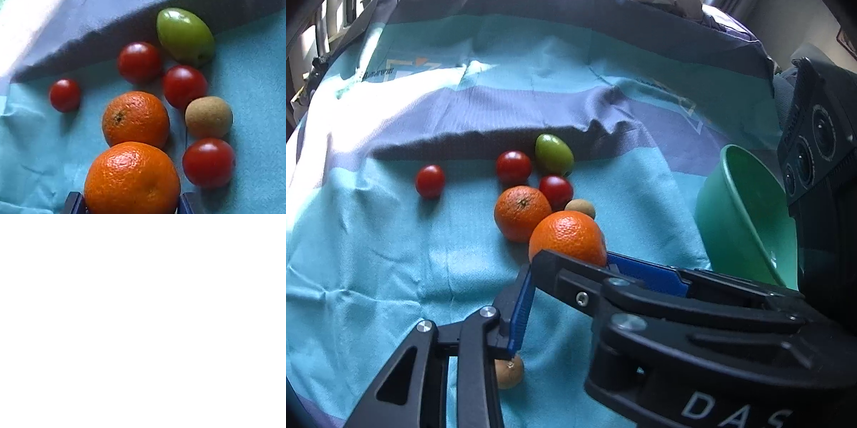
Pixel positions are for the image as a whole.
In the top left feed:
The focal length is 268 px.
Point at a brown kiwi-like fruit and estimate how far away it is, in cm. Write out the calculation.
Location: (208, 116)
Edges: (208, 96), (209, 137)
Apparent span = √((209 - 208)² + (137 - 96)²) = 41 px
Physical span ≈ 2.3 cm
Distance from the camera = focal length × physical span / apparent span = 268 × 2.3 / 41 = 15.0 cm
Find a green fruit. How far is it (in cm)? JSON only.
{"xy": [185, 35], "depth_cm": 15.8}
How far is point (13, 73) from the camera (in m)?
0.266
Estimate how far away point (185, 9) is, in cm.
17.1
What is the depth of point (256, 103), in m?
0.143
